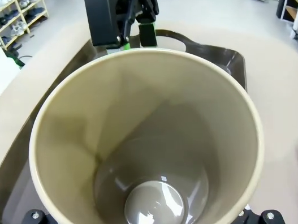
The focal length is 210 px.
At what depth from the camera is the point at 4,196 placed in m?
0.207

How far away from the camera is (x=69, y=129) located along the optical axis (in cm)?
10.8

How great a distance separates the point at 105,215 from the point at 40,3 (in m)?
3.450

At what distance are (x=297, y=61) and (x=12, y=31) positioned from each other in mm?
3005

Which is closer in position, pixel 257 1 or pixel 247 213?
pixel 247 213

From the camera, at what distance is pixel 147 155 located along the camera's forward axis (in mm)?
157

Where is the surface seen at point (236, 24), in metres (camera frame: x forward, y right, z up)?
(2.089, 1.014, 1.031)

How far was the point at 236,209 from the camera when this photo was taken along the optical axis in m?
0.060

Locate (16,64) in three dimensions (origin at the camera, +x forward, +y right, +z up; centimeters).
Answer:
(55.6, -42.7, 15.9)

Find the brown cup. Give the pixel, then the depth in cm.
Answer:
(148, 148), 15.4 cm

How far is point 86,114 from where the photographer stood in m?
0.117

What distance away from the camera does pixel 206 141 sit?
0.422ft

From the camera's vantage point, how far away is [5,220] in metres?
0.190

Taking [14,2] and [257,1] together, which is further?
[257,1]

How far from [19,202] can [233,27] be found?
2391mm

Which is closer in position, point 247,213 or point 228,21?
point 247,213

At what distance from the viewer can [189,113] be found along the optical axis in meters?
0.128
